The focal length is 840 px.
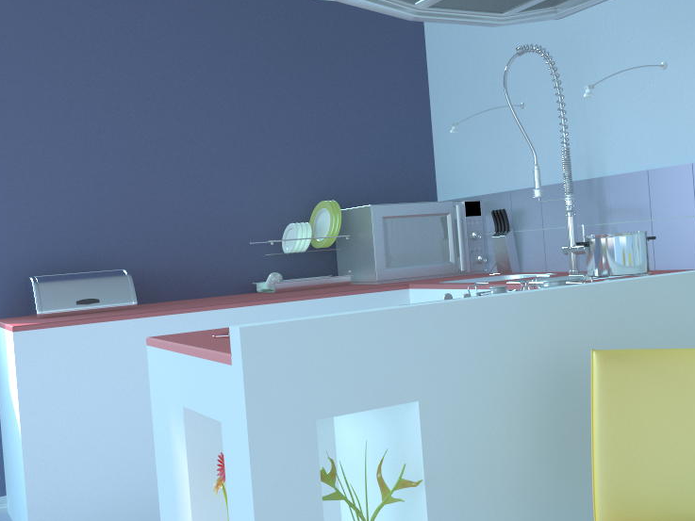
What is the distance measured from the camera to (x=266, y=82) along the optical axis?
3837mm

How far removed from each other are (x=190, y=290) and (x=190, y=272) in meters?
0.08

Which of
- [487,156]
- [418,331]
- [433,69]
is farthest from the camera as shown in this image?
[433,69]

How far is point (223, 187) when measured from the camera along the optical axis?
3726 millimetres

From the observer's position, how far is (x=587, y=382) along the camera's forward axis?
178cm

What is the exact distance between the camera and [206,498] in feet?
5.72

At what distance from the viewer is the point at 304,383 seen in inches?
57.6

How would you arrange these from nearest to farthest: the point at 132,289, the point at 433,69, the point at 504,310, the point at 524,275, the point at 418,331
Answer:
the point at 418,331, the point at 504,310, the point at 132,289, the point at 524,275, the point at 433,69

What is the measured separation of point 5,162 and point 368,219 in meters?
1.50

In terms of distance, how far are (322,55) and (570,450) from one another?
269 cm

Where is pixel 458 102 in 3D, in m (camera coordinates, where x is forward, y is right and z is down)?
(4.06, 0.54, -0.77)

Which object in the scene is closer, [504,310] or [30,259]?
[504,310]

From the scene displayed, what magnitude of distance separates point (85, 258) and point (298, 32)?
1444mm

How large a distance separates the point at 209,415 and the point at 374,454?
370 mm

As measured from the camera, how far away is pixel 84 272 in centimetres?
324

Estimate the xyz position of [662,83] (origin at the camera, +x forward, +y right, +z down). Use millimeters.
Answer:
(3000, 1135, -639)

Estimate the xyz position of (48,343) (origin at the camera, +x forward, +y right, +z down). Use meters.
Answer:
(2.78, -0.99, 0.28)

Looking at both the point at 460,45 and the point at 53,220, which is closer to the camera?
the point at 53,220

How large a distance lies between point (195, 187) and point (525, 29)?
1591 millimetres

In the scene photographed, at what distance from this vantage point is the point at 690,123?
2908 mm

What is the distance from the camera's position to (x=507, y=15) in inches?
95.7

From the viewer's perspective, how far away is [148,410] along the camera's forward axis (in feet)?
9.64

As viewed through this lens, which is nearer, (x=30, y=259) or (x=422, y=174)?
(x=30, y=259)
